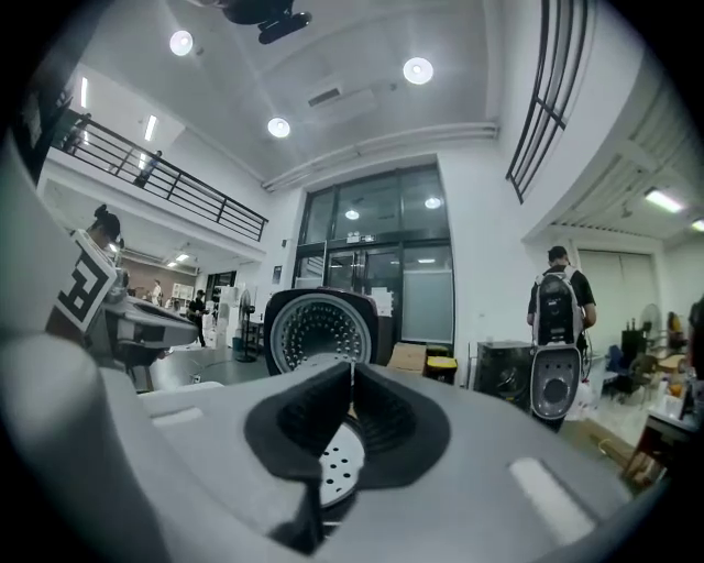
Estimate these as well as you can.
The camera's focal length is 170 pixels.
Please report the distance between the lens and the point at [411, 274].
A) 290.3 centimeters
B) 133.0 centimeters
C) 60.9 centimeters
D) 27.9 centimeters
A
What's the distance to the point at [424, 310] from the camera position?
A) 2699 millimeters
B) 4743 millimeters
A
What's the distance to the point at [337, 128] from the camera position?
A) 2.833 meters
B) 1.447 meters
A
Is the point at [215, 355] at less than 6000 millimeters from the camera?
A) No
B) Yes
B
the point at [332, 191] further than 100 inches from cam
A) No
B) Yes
B
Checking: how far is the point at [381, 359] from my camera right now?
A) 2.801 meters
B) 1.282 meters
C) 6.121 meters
A
